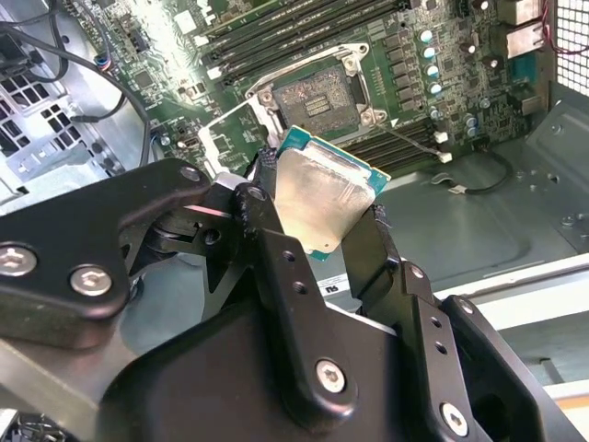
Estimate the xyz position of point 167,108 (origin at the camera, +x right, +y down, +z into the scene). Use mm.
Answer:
(-104, -93, 304)

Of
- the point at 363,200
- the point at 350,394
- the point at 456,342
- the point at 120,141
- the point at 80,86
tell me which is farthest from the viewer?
the point at 120,141

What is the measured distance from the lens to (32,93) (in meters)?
0.287

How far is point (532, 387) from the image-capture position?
8.7 cm

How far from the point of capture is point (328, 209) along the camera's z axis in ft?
0.488

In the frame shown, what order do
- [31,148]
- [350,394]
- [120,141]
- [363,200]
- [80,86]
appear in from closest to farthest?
[350,394] < [363,200] < [31,148] < [80,86] < [120,141]

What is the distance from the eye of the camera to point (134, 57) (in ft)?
0.922

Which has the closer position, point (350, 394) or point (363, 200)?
point (350, 394)

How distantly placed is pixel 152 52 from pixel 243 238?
245mm

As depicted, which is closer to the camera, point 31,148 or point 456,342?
point 456,342

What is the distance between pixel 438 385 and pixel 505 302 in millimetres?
174

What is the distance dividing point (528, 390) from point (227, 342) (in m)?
0.072

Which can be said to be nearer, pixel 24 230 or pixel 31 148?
pixel 24 230

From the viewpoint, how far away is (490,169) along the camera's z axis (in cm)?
29.7

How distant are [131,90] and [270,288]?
28.0 centimetres

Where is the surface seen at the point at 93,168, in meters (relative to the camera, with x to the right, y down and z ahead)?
(-0.138, -0.036, 0.252)

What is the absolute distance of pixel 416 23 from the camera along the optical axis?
10.37 inches

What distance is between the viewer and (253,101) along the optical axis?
288 millimetres

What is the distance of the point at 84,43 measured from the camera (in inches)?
11.22

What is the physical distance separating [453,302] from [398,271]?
0.061 feet

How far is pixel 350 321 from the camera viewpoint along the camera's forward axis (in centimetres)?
8.7

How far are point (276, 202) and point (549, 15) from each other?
22.8 centimetres

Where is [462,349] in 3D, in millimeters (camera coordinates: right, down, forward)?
(48, 37, 103)
